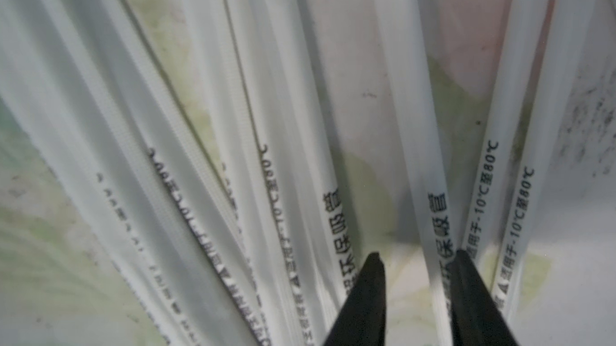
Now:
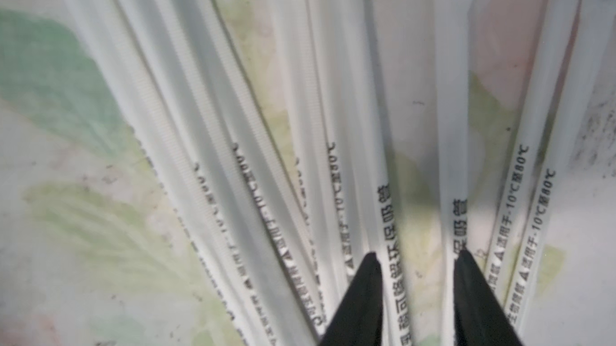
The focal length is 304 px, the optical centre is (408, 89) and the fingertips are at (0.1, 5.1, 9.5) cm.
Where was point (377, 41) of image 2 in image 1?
[314, 23]
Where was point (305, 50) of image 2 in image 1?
[224, 37]
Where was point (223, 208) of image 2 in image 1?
[137, 224]
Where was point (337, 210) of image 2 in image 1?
[275, 222]
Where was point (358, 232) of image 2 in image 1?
[302, 246]
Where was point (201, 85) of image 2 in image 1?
[104, 82]
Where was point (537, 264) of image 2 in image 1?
[518, 275]
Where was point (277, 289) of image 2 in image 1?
[215, 310]
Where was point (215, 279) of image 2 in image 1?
[143, 301]
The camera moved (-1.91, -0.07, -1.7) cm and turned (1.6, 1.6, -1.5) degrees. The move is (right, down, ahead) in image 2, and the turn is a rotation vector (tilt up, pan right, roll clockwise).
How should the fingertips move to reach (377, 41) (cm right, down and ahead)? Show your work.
Match in image 1: (314, 23)
Lens distortion: small
Without the rotation = (314, 23) rotated by (-1.6, -1.6, 1.5) degrees = (307, 29)
Parallax in x = 307 - 377 = -70 px
Pixels from centre = 307 - 408 = -101 px
Depth = (focal length · move right - pixels from centre · move ahead) / parallax = (304 · (-1.91) - (-101) · (-1.7)) / (-70) = (-580.64 - 171.7) / (-70) = -752.34 / (-70) = 10.7 cm
Right of the camera = (x - centre x) · depth / focal length = (377 - 408) · 10.7 / 304 = -1.1 cm
Down from the camera = (y - centre y) · depth / focal length = (41 - 89) · 10.7 / 304 = -1.7 cm
Offset = (right, down, depth) - fingertips = (-1.1, -1.7, 10.7) - (0.1, 5.1, 9.5) = (-1.2, -6.8, 1.2) cm
Between the fingers? no
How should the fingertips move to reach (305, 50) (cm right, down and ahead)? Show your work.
Match in image 1: (224, 37)
Lens distortion: small
Without the rotation = (224, 37) rotated by (-1.6, -1.6, 1.5) degrees = (214, 40)
Parallax in x = 214 - 305 = -91 px
Pixels from centre = 214 - 408 = -194 px
Depth = (focal length · move right - pixels from centre · move ahead) / parallax = (304 · (-1.91) - (-194) · (-1.7)) / (-91) = (-580.64 - 329.8) / (-91) = -910.44 / (-91) = 10.0 cm
Right of the camera = (x - centre x) · depth / focal length = (305 - 408) · 10.0 / 304 = -3.4 cm
Down from the camera = (y - centre y) · depth / focal length = (50 - 89) · 10.0 / 304 = -1.3 cm
Offset = (right, down, depth) - fingertips = (-3.4, -1.3, 10.0) - (0.1, 5.1, 9.5) = (-3.5, -6.4, 0.5) cm
Between the fingers? no
